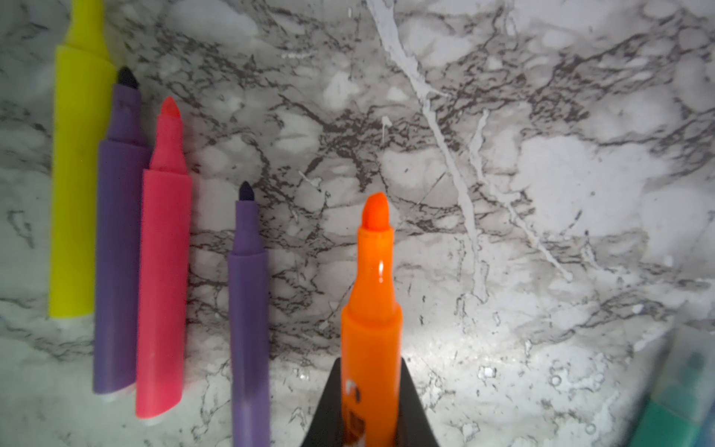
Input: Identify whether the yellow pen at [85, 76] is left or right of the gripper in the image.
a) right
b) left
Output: b
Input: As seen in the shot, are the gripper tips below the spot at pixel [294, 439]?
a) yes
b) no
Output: b
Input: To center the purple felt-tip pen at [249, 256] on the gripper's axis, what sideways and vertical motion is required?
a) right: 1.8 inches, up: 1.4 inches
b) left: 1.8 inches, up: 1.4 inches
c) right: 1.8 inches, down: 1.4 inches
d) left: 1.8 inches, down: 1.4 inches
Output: b
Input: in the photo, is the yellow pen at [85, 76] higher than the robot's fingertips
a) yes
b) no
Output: a
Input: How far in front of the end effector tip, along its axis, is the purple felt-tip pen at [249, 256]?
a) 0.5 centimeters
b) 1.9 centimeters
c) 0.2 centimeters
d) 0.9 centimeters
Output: b
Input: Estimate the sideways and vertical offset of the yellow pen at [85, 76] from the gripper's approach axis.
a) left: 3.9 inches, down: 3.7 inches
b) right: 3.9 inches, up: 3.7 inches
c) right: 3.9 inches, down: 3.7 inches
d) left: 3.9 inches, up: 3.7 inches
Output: d
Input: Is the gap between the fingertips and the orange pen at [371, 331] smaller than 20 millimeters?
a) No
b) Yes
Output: a
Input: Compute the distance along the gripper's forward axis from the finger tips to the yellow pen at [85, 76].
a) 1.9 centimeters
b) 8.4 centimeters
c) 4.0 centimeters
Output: c
